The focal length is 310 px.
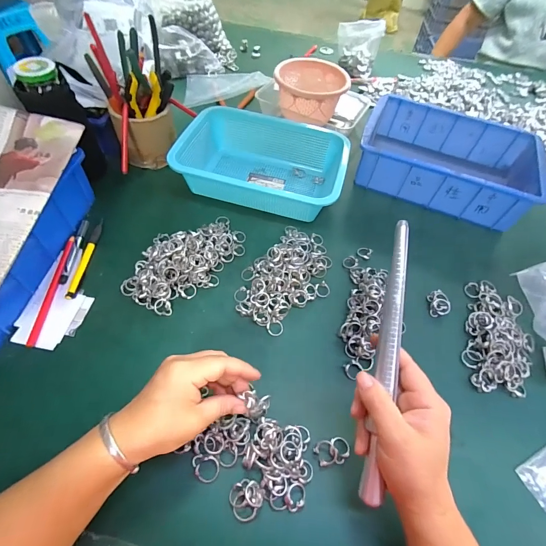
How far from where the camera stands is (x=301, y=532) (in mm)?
289

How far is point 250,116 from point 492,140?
472 mm

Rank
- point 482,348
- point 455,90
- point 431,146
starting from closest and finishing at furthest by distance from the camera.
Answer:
point 482,348, point 431,146, point 455,90

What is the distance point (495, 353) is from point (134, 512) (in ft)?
1.44

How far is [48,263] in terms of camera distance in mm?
424

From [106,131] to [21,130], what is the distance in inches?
5.89

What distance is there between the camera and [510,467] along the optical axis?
0.34 meters

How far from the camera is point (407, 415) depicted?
253 mm

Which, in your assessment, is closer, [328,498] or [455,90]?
[328,498]

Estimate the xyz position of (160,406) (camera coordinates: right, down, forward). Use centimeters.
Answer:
(-9.2, 11.0, 25.6)

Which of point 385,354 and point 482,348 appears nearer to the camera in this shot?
point 385,354

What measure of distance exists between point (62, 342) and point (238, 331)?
0.21 meters

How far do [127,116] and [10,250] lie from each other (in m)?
0.27

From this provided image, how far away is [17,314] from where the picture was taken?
1.274 ft

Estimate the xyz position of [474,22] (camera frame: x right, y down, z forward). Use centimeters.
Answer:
(68.1, -84.8, 105.6)

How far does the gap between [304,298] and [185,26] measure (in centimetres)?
73.1

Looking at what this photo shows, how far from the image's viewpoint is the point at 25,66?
40.5 centimetres

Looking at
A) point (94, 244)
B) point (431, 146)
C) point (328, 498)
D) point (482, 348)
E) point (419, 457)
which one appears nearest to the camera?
point (419, 457)

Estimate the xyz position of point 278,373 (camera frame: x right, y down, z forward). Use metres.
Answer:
(0.007, 0.122, 0.377)

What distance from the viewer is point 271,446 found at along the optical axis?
309 mm

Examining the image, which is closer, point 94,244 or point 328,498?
point 328,498

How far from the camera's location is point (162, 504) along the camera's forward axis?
0.30m

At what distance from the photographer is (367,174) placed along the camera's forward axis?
1.835 ft
